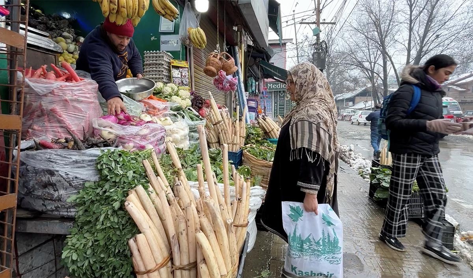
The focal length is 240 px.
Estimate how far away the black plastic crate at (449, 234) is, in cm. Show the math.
Opposite edges: (449, 221), (447, 248)
Real span ≈ 32.0 cm
Span in pixels = √((449 - 447)² + (248 - 221)²) = 27 px
Distance from the camera = focal length · real span / span in pixels = 240 · 32.0 / 27 = 284.4 cm
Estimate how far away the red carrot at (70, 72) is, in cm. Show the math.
Opposite edges: (62, 61), (78, 81)
Real span ≈ 25.4 cm
Span in pixels = √((78 - 62)² + (81 - 61)²) = 26 px
Distance from the camera = focal length · real span / span in pixels = 240 · 25.4 / 26 = 234.5 cm
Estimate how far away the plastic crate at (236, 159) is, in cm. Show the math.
Opposite edges: (241, 148), (235, 168)
Real span ≈ 31.6 cm
Span in pixels = √((241 - 235)² + (168 - 148)²) = 21 px
Distance from the camera = focal length · real span / span in pixels = 240 · 31.6 / 21 = 361.1 cm
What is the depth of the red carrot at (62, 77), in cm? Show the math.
Opposite edges: (56, 80), (69, 73)
Real span ≈ 13.9 cm
Span in pixels = √((69 - 56)² + (80 - 73)²) = 15 px
Distance from the camera = focal length · real span / span in pixels = 240 · 13.9 / 15 = 222.4 cm
